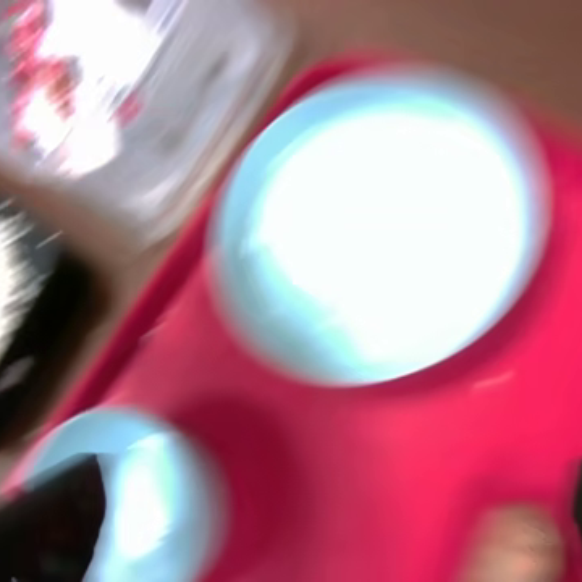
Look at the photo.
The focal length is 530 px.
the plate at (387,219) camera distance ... 12.4 inches
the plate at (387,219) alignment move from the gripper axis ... 1.1 inches right, 0.8 inches down
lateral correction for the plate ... right
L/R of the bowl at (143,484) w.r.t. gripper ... left
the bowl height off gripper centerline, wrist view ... 6.6 inches down
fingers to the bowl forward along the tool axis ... 6.6 inches
